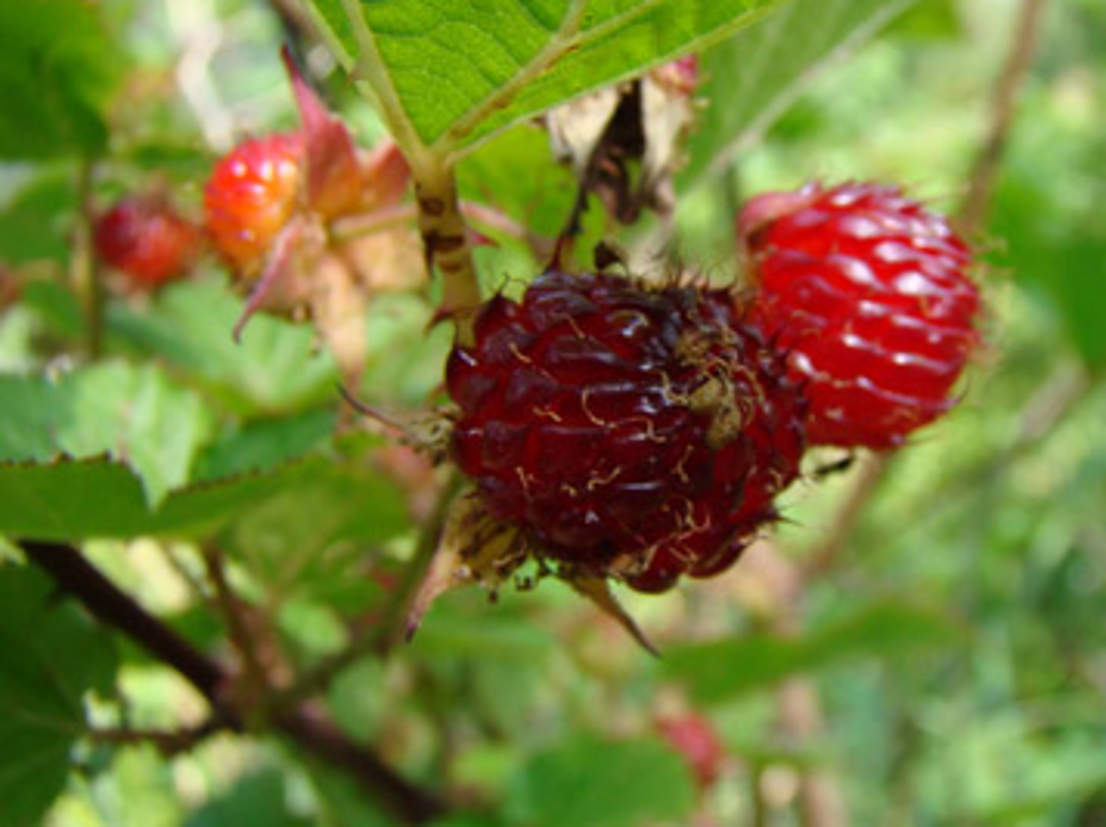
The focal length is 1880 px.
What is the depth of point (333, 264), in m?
0.096
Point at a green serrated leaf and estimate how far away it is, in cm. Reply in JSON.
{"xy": [834, 26], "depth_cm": 10.5}
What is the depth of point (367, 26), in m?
0.079
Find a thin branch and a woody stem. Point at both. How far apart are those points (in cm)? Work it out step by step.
Thin branch: pixel (221, 682), depth: about 11.0 cm
Woody stem: pixel (447, 246), depth: about 8.6 cm
Gap across the image: about 3.0 cm
Depth gap = 11.0 - 8.6 = 2.4 cm
Total distance = sqrt(gap across the image^2 + depth gap^2) = sqrt(3.0^2 + 2.4^2) = 3.8 cm
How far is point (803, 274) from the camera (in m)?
0.101
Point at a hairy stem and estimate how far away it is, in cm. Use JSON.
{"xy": [88, 261], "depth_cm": 11.8}
